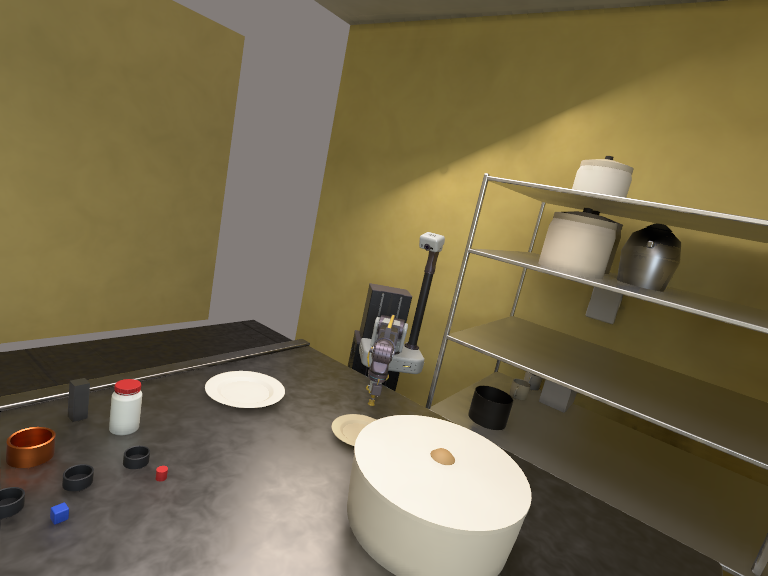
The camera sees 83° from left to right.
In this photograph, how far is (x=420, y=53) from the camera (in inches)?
119.53

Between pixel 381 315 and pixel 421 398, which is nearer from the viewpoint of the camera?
pixel 381 315

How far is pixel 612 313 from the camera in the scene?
2.367 meters

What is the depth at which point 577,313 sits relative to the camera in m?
2.510

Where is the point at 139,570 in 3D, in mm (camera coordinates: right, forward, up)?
(-510, 900, -589)

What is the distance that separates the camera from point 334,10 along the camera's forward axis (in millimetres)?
3173

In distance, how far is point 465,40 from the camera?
2.835 metres

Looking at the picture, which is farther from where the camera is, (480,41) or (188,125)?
(188,125)

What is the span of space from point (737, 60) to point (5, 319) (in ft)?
16.632

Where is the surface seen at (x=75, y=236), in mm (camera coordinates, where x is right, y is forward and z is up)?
(-2612, 3651, 436)

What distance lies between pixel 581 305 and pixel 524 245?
48.8 centimetres

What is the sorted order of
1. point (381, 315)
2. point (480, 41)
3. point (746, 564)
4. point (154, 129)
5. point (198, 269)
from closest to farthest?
point (746, 564), point (381, 315), point (480, 41), point (154, 129), point (198, 269)

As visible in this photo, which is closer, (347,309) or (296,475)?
(296,475)

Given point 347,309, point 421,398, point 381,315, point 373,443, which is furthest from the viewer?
point 347,309

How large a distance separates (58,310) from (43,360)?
543mm

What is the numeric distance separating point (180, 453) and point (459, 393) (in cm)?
140.6

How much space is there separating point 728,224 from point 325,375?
5.457ft

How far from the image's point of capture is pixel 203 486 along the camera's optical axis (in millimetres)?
1166

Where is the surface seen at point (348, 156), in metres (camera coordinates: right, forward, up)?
(-0.285, 3.465, 1.057)

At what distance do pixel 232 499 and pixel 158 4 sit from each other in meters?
4.146

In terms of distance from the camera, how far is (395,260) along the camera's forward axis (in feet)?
10.647

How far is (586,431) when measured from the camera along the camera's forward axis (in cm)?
213.8

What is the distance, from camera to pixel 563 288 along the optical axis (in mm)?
2549
